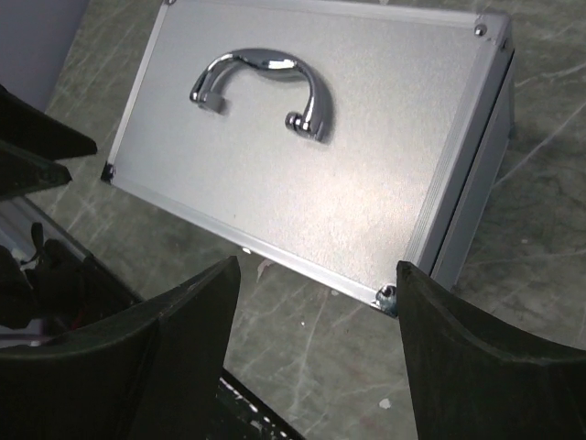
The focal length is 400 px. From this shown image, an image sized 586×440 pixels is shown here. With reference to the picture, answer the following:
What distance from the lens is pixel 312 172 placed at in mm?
221

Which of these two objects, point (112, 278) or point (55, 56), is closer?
point (112, 278)

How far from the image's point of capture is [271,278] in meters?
0.417

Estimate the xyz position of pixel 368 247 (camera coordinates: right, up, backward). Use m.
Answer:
(0.038, -0.014, -0.198)

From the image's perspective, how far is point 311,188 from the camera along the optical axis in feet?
0.721

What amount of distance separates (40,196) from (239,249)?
1.319ft

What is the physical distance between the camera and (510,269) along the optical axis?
302 millimetres

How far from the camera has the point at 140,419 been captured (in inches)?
3.05

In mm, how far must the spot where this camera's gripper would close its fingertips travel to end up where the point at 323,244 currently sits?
63

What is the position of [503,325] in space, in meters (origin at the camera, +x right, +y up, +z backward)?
(0.046, -0.023, -0.083)

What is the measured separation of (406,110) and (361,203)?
0.173ft

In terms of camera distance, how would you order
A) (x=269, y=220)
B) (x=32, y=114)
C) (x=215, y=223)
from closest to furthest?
(x=269, y=220) → (x=215, y=223) → (x=32, y=114)

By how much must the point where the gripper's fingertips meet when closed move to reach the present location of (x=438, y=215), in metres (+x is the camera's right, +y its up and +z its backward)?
(0.061, 0.020, -0.035)

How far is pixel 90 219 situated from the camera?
58.3cm

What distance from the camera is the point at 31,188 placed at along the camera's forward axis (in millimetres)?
297

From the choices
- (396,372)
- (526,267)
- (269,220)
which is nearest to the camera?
(269,220)

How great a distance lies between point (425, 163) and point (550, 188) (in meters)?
0.174

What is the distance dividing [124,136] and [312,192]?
6.68 inches

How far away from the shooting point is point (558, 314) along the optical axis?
0.281m

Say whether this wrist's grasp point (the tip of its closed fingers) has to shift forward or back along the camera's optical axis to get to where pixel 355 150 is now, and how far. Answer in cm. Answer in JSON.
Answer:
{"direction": "forward", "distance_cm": 6.0}

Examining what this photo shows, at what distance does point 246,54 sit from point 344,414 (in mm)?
309

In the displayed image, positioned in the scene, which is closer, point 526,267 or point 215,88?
point 215,88

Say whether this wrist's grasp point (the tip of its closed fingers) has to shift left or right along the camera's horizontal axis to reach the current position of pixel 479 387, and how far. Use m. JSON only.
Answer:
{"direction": "right", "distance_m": 0.022}

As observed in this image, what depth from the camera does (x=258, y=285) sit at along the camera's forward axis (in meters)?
0.424

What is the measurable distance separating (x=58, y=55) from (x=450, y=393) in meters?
0.796

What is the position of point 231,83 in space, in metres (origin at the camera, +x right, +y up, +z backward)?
(-0.039, 0.087, -0.259)

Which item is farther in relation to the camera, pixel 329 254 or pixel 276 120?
pixel 276 120
